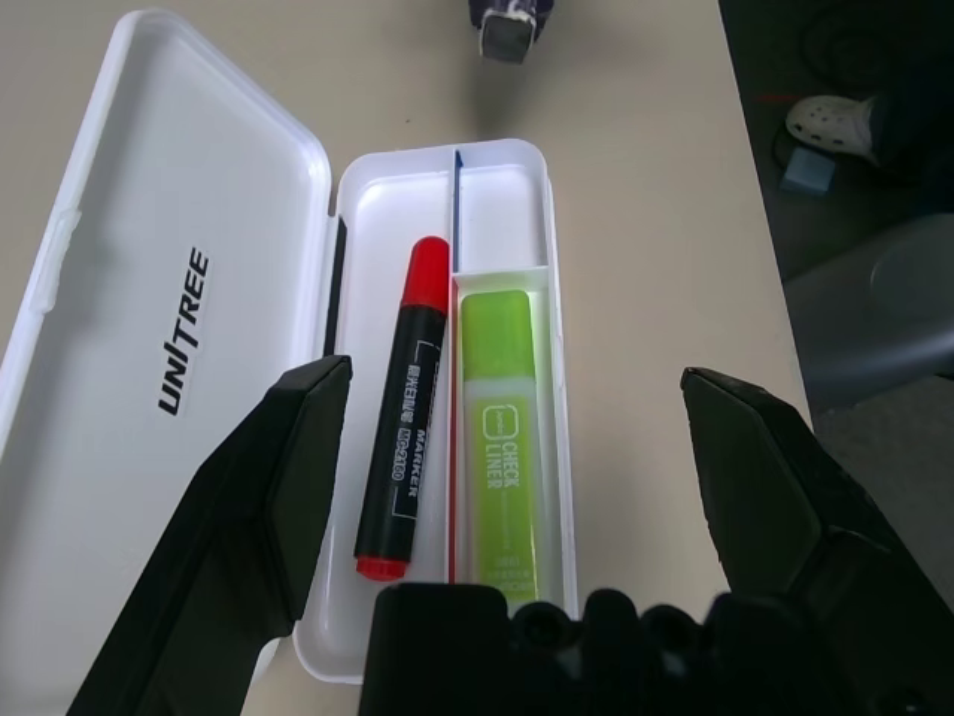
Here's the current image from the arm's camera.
From this photo, how wide is the red marker at pixel (401, 418) in inches? Answer: 0.7 inches
How long is the red marker at pixel (401, 418) from one end to the other in inches? Answer: 4.9 inches
Say the depth of the red marker at pixel (401, 418). (Unit: inches) Answer: 7.9 inches
What's the camera depth reading for the lime-green highlighter at pixel (504, 448) in inches? Answer: 7.6 inches
